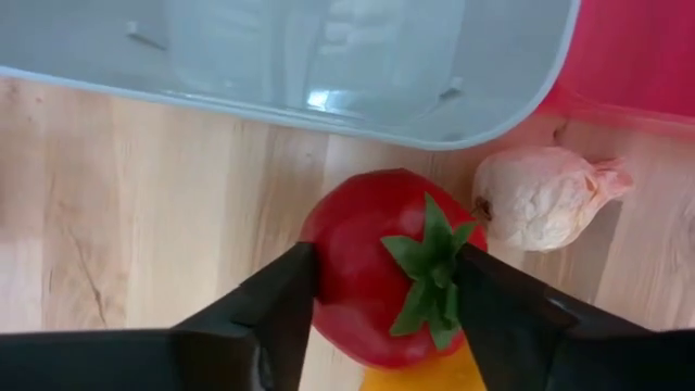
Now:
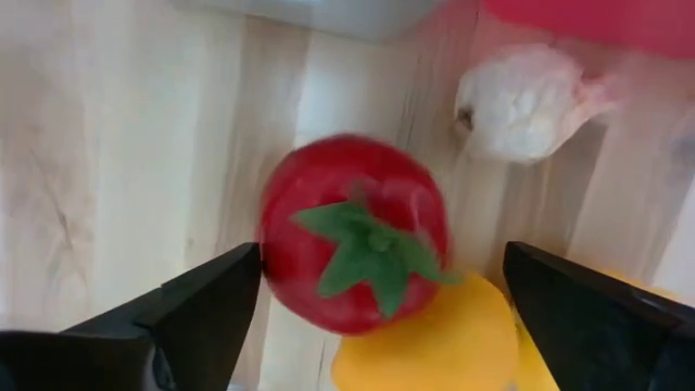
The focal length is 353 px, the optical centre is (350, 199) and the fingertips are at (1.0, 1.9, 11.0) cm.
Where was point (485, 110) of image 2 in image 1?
[503, 204]
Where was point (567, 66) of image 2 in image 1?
[580, 165]
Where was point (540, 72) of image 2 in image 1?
[555, 173]
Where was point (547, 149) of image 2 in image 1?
[565, 240]
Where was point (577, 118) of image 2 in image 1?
[592, 208]
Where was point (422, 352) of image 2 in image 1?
out of view
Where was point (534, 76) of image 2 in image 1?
[550, 177]
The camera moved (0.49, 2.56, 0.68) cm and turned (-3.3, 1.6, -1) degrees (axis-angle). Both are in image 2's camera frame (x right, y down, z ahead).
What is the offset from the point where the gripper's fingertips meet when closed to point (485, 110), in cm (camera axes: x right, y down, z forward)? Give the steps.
In image 1: (503, 204)
Lens distortion: small
Without the rotation = (503, 204) rotated by (3.3, -1.6, 1) degrees = (492, 186)
Parallax in y = 186 - 110 = 76 px
Pixels from centre = 186 - 199 = -13 px
Depth = (focal length * move down - pixels from centre * move ahead) / parallax = (353 * 2.56 - (-13) * 0.68) / 76 = (903.68 - (-8.84)) / 76 = 912.52 / 76 = 12.0 cm
Right of the camera = (x - centre x) * depth / focal length = (485 - 350) * 12.0 / 353 = 4.6 cm
Down from the camera = (y - centre y) * depth / focal length = (110 - 199) * 12.0 / 353 = -3.0 cm
Offset = (right, down, depth) - fingertips = (4.6, -3.0, 12.0) - (1.0, 1.9, 11.0) = (3.6, -4.9, 1.0) cm
Between the fingers? no
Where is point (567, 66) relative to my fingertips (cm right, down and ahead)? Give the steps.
In image 1: (580, 165)
Lens distortion: small
Without the rotation = (580, 165) rotated by (3.3, -1.6, 1) degrees = (568, 149)
Parallax in y = 149 - 66 = 83 px
Pixels from centre = 149 - 199 = -50 px
Depth = (focal length * move down - pixels from centre * move ahead) / parallax = (353 * 2.56 - (-50) * 0.68) / 83 = (903.68 - (-34)) / 83 = 937.68 / 83 = 11.3 cm
Right of the camera = (x - centre x) * depth / focal length = (567 - 350) * 11.3 / 353 = 6.9 cm
Down from the camera = (y - centre y) * depth / focal length = (66 - 199) * 11.3 / 353 = -4.3 cm
Offset = (right, down, depth) - fingertips = (6.9, -4.3, 11.3) - (1.0, 1.9, 11.0) = (5.9, -6.2, 0.3) cm
Between the fingers? no
